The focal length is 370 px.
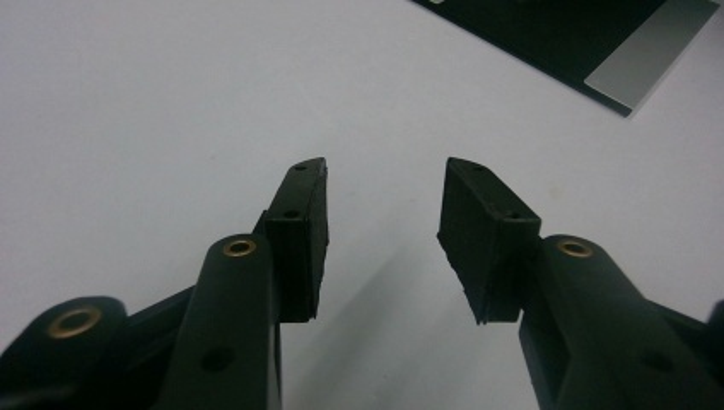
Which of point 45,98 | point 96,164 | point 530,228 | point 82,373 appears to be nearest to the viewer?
point 82,373

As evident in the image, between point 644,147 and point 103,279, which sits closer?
point 103,279

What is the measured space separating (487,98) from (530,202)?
2.64 inches

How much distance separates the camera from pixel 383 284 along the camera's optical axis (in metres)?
0.133

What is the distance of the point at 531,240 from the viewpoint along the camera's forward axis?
7.6 cm

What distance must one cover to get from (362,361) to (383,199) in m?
0.064

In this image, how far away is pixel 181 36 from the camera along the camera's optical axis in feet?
0.687

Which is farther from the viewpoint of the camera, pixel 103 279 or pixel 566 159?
pixel 566 159

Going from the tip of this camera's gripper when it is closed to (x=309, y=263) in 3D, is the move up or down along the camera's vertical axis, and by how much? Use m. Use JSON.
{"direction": "down", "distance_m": 0.018}

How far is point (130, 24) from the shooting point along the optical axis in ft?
0.700

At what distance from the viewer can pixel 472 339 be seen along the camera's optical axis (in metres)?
0.124

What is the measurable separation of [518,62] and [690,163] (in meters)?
0.100

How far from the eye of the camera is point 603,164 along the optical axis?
17.4 centimetres

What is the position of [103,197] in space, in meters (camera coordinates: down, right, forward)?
(-0.003, -0.103, 0.146)

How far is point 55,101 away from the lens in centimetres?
17.4

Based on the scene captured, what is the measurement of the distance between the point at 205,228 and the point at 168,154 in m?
0.044

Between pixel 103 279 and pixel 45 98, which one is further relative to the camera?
pixel 45 98

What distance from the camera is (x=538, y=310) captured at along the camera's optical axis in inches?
2.69

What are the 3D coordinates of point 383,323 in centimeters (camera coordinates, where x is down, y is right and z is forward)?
(4.0, 0.7, 12.5)

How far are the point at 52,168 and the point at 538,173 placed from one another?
0.686 feet

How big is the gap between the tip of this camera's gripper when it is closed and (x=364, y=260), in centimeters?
4.0

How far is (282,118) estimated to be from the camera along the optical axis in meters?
0.177

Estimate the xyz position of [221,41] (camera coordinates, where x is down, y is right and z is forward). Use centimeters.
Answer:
(-9.3, -8.0, 20.9)

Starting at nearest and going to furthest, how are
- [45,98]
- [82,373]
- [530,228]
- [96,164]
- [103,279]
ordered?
1. [82,373]
2. [530,228]
3. [103,279]
4. [96,164]
5. [45,98]

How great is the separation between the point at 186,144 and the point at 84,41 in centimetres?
10.3

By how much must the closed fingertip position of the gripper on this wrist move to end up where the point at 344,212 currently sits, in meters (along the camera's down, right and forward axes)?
(0.008, -0.012, 0.042)

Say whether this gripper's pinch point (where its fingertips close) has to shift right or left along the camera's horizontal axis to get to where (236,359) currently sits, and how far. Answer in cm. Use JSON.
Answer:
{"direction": "left", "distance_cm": 2.2}
